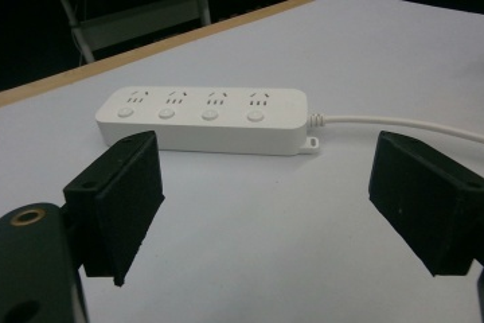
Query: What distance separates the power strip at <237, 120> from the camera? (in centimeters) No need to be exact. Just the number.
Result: 26
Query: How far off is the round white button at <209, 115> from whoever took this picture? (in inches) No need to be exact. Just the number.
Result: 10
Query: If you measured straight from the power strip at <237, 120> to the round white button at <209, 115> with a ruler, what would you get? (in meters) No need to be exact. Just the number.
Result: 0.03
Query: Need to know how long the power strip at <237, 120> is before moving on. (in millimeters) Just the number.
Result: 196
